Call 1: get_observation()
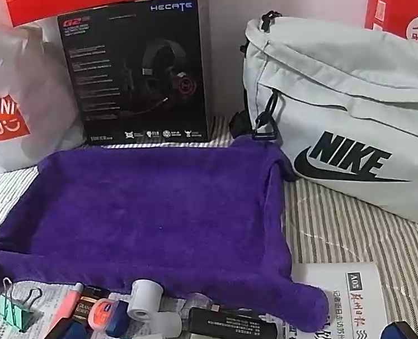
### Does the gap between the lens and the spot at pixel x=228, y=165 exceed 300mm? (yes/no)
Yes.

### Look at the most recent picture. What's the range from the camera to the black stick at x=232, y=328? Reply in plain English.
Close to 250mm.

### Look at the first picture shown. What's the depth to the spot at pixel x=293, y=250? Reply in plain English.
Depth: 348mm.

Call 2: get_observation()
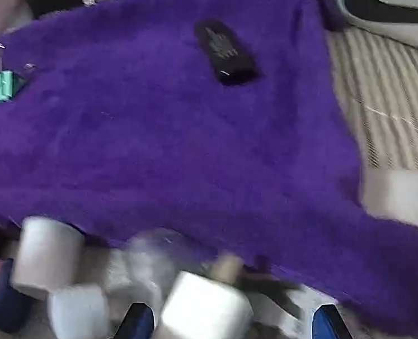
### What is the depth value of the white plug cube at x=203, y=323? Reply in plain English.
Roughly 105mm.

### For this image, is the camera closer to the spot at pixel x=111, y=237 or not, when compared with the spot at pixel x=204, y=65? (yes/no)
Yes.

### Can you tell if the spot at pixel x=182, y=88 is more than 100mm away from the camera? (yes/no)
Yes.

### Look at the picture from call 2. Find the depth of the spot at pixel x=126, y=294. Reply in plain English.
About 139mm.

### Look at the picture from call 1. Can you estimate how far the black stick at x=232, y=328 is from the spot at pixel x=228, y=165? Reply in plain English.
I get 241mm.

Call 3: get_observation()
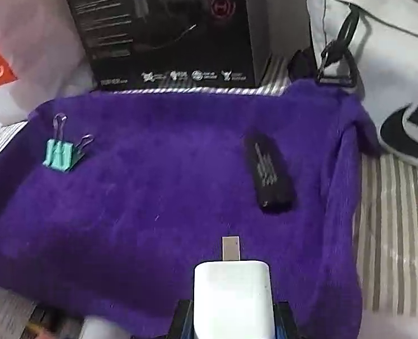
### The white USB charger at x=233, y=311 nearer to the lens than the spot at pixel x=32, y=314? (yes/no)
Yes.

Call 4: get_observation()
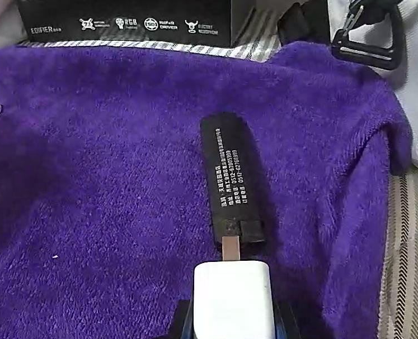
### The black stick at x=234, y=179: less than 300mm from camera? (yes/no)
Yes.

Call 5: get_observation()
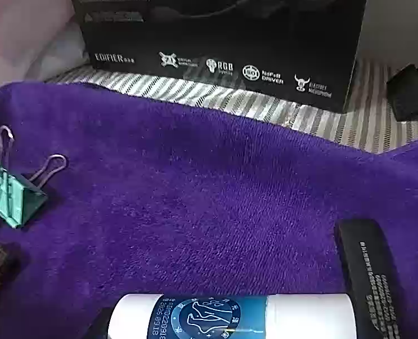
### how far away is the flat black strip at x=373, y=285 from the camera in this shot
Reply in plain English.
123mm from the camera.

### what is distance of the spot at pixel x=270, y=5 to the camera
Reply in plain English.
184mm from the camera.

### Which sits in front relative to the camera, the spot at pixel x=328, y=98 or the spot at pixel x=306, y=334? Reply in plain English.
It's the spot at pixel x=306, y=334.

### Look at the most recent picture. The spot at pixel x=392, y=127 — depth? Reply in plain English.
210mm, roughly.

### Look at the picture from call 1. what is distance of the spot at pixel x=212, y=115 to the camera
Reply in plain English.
Looks like 575mm.

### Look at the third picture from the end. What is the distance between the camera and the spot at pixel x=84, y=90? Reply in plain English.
Roughly 440mm from the viewpoint.

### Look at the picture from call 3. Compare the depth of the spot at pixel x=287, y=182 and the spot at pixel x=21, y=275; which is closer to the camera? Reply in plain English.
That's the spot at pixel x=21, y=275.

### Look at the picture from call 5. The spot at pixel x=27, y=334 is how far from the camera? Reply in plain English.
The camera is 133mm from the spot at pixel x=27, y=334.

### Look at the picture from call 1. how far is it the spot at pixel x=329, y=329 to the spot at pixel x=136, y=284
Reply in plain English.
Approximately 182mm.

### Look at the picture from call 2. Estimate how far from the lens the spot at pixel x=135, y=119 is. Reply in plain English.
It's roughly 203mm from the lens.

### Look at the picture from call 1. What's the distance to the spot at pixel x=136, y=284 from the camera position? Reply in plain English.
It's about 299mm away.

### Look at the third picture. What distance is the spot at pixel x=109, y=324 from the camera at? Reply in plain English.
About 168mm from the camera.

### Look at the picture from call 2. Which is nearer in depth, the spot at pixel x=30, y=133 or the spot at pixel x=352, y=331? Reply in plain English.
The spot at pixel x=352, y=331 sits closer.

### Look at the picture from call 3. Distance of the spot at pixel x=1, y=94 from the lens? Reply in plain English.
Approximately 383mm.

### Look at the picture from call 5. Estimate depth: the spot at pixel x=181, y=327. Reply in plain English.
Looks like 91mm.

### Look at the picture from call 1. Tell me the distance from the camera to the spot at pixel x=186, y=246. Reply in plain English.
Roughly 361mm.

